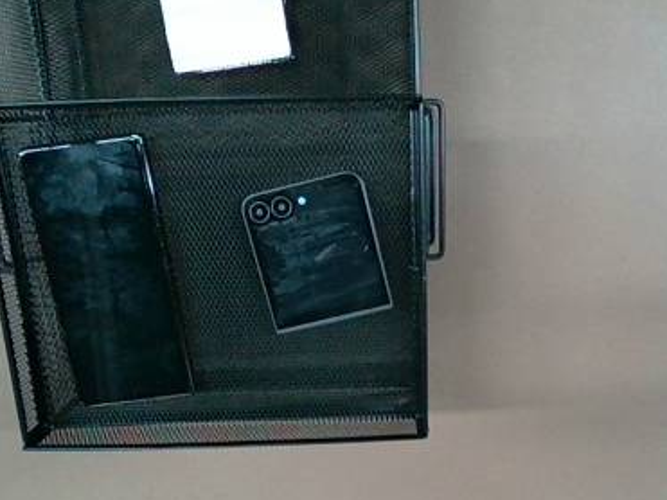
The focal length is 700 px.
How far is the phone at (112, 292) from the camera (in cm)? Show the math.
Physical span ~ 16.3 cm
Endpoints: (80, 144), (136, 397)
Span in pixels = sqrt((136 - 80)**2 + (397 - 144)**2) = 259 px
Distance from the camera = focal length * physical span / span in pixels = 700 * 16.3 / 259 = 44.1 cm
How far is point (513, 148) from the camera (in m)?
0.532
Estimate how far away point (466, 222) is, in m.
0.546
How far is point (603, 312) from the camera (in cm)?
56.8
